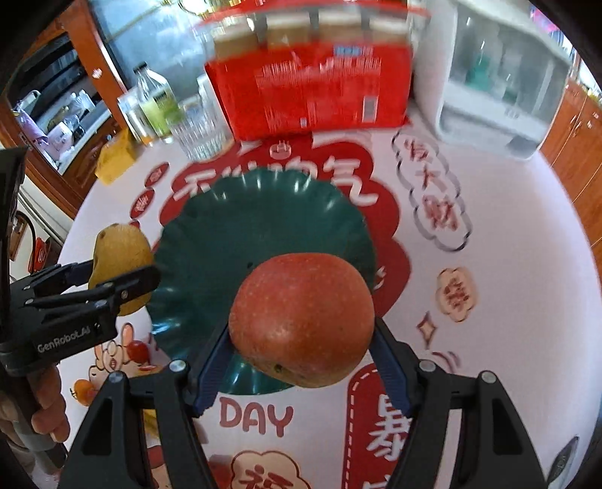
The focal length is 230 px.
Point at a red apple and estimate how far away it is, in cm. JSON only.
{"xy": [301, 316], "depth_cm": 8.5}
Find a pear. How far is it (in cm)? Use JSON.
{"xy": [120, 256], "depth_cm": 12.5}
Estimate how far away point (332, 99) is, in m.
0.262
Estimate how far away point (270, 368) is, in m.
0.093
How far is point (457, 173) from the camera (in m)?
0.261
